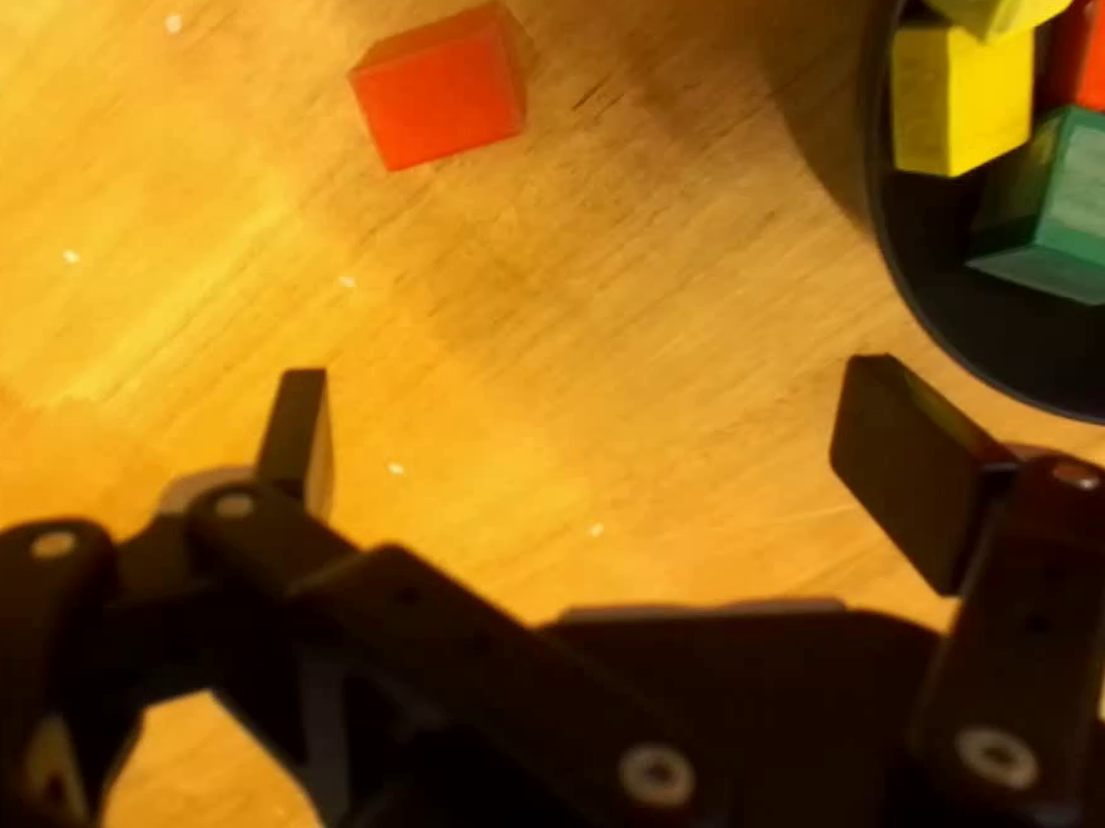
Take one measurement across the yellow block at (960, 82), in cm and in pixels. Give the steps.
Physical span ~ 3.3 cm
Edge pixels: (955, 177), (963, 28)
Apparent span = sqrt((963 - 955)**2 + (177 - 28)**2) = 149 px
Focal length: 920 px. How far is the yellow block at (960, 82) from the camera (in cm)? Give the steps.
Distance from the camera = focal length * physical span / apparent span = 920 * 3.3 / 149 = 20.4 cm
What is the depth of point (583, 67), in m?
0.249
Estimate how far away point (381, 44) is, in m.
0.245
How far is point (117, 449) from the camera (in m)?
0.323
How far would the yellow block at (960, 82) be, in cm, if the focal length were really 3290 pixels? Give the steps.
Distance from the camera = focal length * physical span / apparent span = 3290 * 3.3 / 149 = 72.9 cm
